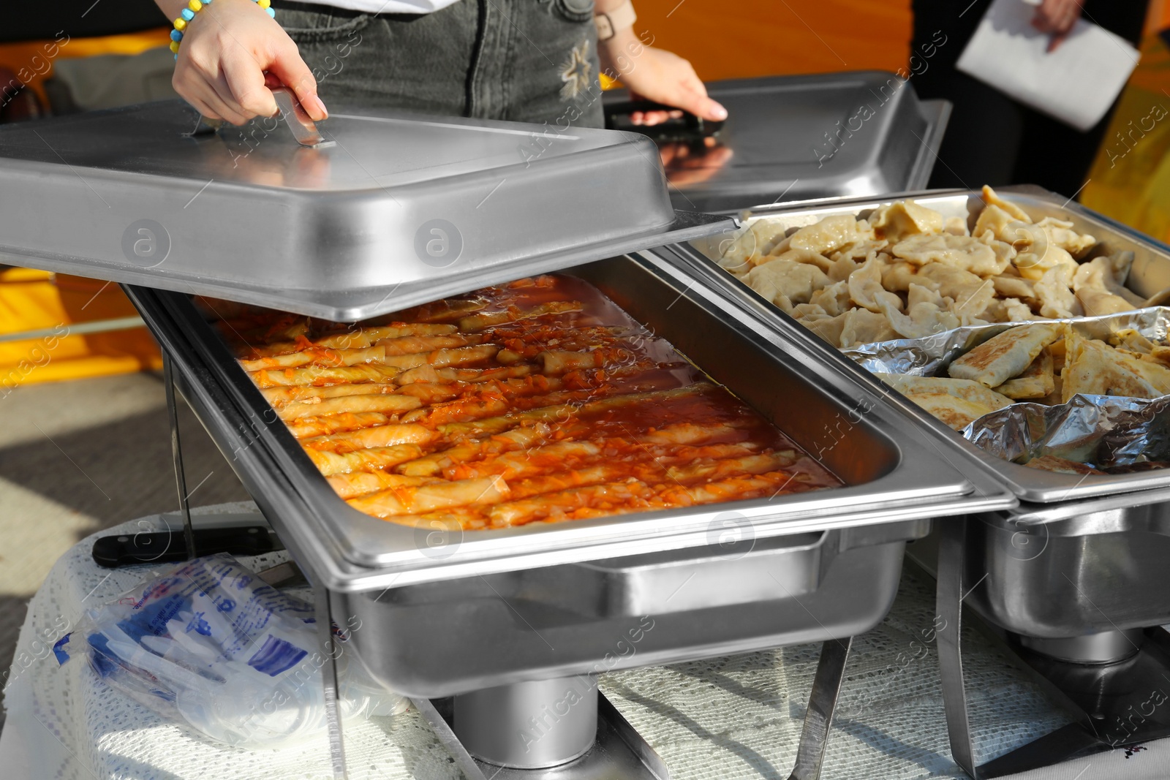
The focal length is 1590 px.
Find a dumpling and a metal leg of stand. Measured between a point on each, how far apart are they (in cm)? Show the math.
Dumpling: at (947, 387), depth ≈ 98.2 cm
Metal leg of stand: at (177, 454), depth ≈ 104.1 cm
Difference in the image plane ≈ 49.4 cm
Depth difference = 104.1 − 98.2 = 5.9 cm
Straight-line distance = √(difference in the image plane² + depth difference²) = √(49.4² + 5.9²) = 49.8 cm
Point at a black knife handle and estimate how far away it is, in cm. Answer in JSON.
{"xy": [179, 546], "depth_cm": 110.7}
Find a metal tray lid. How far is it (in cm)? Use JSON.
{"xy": [810, 140], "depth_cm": 138.7}
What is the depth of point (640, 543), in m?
0.77
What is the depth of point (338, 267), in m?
0.84
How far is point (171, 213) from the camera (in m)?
0.87
